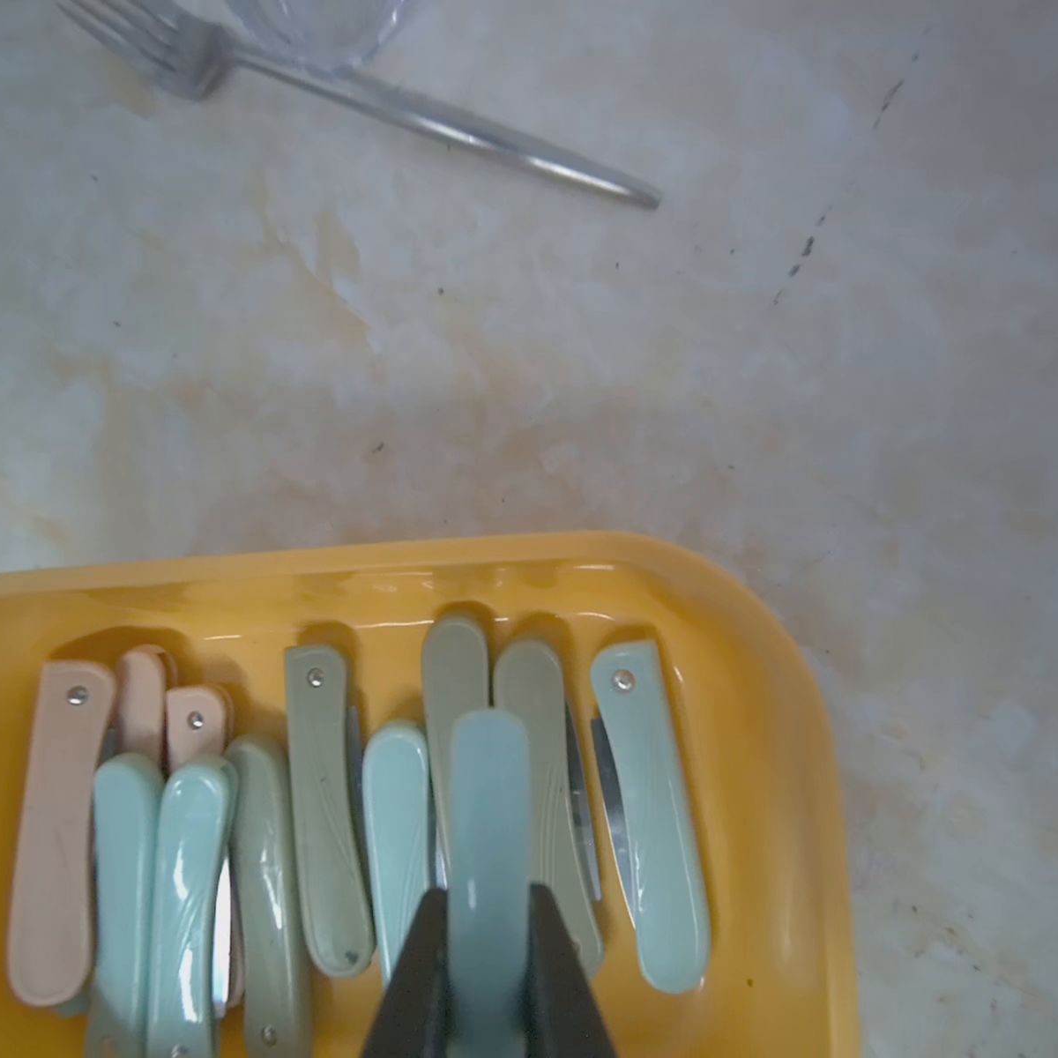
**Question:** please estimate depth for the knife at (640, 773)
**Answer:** Somewhere near 18.0 centimeters.

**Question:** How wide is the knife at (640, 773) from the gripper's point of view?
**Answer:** Just about 2.4 centimeters.

